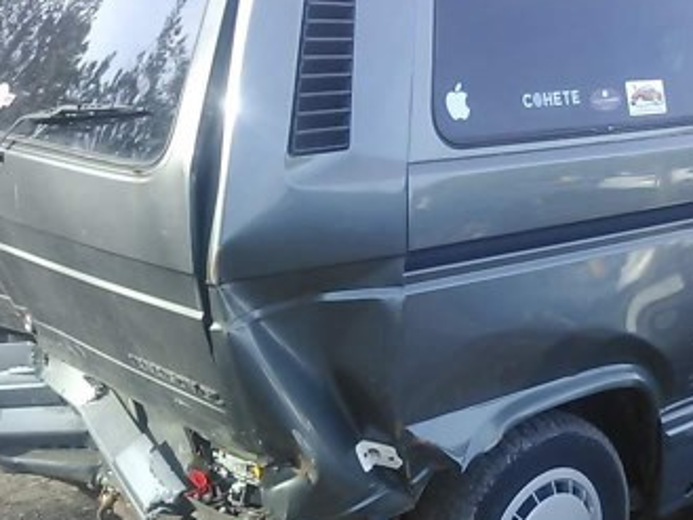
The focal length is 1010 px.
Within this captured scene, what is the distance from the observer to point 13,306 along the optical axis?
3.35 m

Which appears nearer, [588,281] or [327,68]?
[327,68]

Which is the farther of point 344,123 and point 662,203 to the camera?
point 662,203

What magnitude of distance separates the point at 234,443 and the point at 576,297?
1017mm

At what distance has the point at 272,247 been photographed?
89.8 inches

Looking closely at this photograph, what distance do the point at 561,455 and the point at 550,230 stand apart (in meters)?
0.70

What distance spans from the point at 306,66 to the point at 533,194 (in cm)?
72

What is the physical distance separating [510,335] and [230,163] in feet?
2.98

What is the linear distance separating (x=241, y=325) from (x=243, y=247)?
18 centimetres

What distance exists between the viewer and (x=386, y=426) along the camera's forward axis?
250cm

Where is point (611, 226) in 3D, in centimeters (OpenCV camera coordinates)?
(77, -10, 286)

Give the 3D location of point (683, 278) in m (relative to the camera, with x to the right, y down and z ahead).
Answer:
(1.05, 0.06, 3.06)

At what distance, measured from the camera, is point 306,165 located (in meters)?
2.33

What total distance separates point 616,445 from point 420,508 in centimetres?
83

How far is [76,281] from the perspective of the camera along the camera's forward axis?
9.14 ft

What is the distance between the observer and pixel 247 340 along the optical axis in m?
2.31

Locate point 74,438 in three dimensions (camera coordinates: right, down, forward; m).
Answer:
(-0.83, 0.55, 3.20)

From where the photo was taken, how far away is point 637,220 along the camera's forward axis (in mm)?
2921

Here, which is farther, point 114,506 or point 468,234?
point 114,506

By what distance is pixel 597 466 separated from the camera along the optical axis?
3033mm

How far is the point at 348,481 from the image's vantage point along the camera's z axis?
2.49 metres
